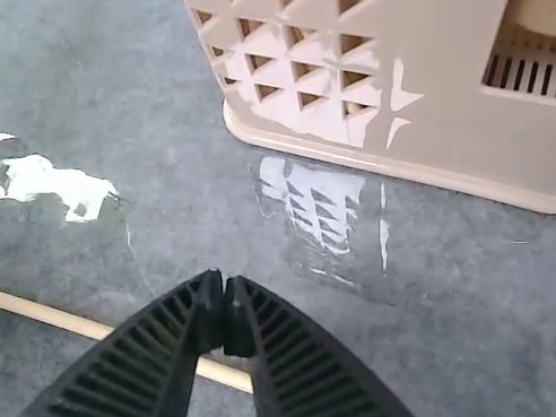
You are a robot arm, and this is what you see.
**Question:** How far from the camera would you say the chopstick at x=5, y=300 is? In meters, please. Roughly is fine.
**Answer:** Roughly 0.20 m.

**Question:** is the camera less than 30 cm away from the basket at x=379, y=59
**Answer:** Yes.

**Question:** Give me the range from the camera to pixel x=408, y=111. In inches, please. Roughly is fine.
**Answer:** Roughly 6 in.

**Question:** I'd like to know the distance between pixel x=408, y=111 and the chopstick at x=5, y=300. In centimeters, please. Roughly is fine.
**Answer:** Roughly 17 cm.

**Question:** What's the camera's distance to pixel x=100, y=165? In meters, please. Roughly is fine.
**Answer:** Roughly 0.22 m.

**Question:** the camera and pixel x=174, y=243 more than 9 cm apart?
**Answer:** Yes.

